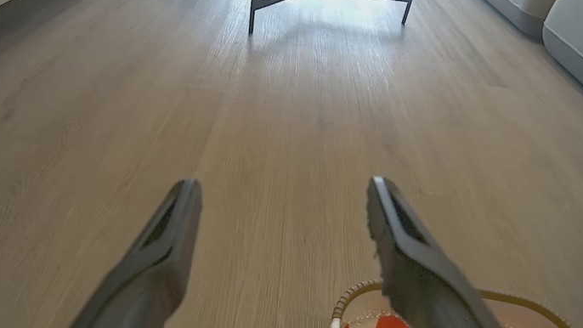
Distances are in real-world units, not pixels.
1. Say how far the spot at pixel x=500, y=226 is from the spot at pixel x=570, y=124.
24in
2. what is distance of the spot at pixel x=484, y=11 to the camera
80in
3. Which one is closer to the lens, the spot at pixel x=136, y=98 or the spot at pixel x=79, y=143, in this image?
the spot at pixel x=79, y=143
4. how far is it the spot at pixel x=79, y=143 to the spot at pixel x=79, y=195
6in
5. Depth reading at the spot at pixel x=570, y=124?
48in
